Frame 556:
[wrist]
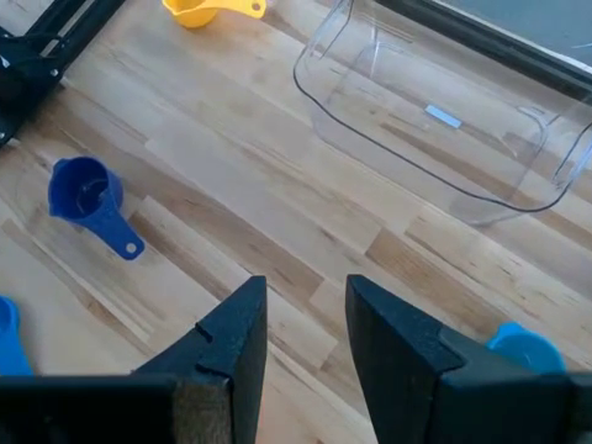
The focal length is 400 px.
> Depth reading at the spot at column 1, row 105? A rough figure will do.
Approx. 49 centimeters.
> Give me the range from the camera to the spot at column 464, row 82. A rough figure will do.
Approx. 47 centimeters.
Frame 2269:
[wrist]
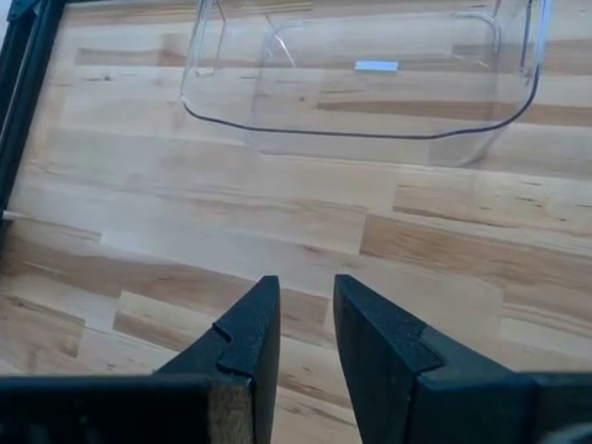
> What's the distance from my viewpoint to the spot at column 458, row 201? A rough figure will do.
Approx. 35 centimeters.
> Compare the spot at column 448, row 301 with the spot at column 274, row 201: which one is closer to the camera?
The spot at column 448, row 301.
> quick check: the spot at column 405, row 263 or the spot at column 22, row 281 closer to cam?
The spot at column 405, row 263.
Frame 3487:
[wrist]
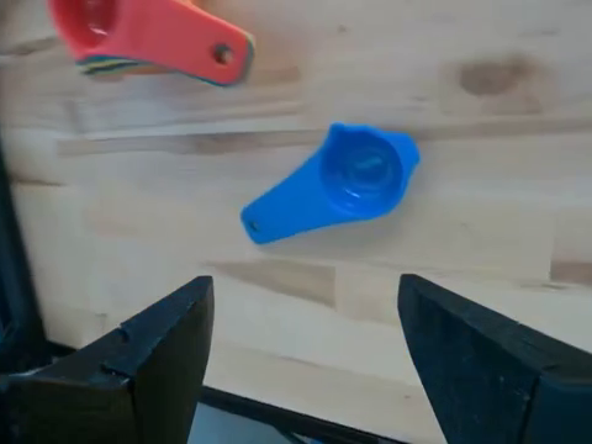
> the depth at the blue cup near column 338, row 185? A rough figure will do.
Approx. 25 centimeters.
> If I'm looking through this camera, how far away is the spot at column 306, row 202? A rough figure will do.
Approx. 26 centimeters.
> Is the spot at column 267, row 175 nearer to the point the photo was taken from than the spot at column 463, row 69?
No.
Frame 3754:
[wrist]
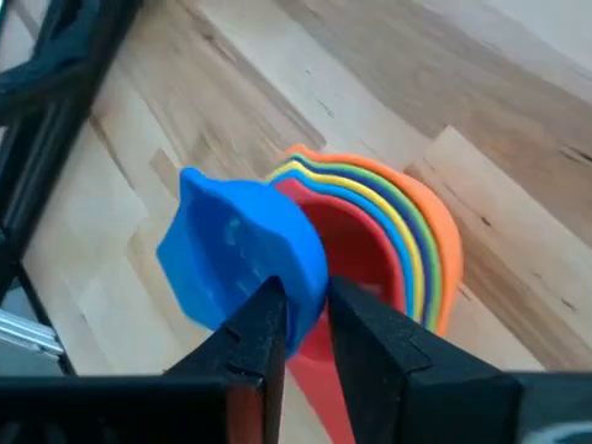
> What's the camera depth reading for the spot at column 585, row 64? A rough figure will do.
Approx. 15 centimeters.
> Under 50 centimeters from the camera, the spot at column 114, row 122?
Yes.
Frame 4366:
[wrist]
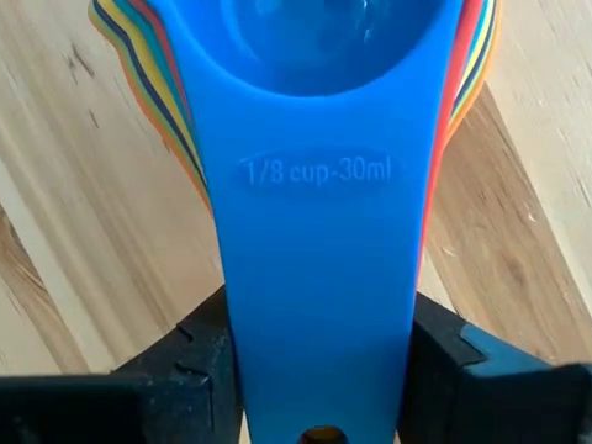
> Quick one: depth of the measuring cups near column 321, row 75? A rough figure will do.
Approx. 7 centimeters.
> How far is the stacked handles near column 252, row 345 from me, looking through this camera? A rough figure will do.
Approx. 8 centimeters.
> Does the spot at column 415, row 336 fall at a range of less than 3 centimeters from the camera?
No.
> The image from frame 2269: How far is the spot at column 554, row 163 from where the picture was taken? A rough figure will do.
Approx. 33 centimeters.
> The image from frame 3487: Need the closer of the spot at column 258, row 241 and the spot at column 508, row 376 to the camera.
The spot at column 508, row 376.
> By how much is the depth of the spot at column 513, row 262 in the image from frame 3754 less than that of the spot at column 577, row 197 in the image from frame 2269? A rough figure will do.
15 centimeters.
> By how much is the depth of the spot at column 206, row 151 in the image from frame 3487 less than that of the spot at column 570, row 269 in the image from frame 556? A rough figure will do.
11 centimeters.
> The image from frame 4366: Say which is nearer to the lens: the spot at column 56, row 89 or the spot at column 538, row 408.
The spot at column 538, row 408.
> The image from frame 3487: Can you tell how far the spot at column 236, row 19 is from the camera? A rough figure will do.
Approx. 26 centimeters.
